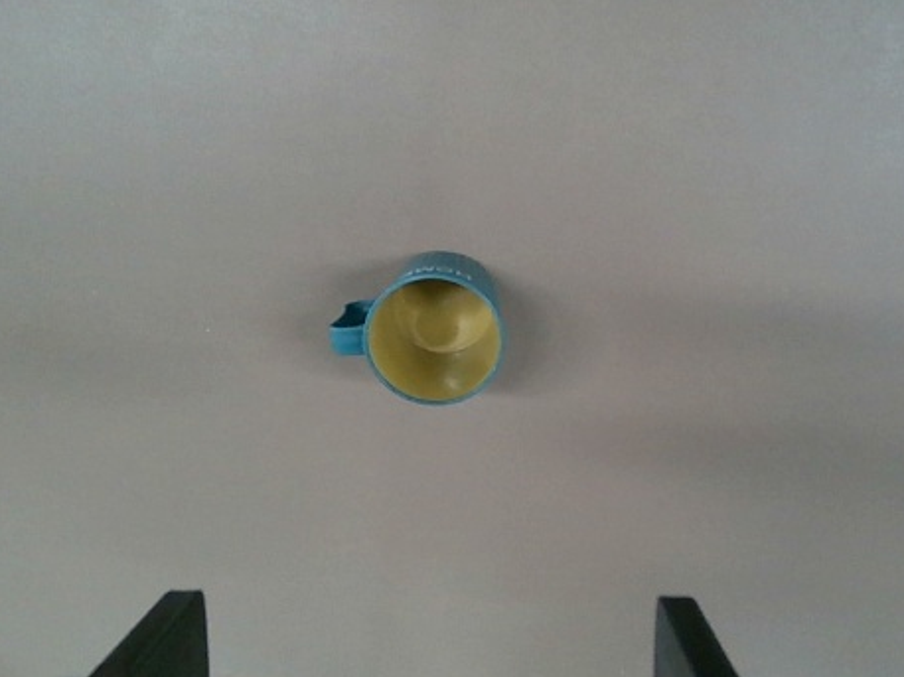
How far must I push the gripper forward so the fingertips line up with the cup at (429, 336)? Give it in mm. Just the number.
387
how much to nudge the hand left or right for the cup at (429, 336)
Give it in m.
left: 0.028
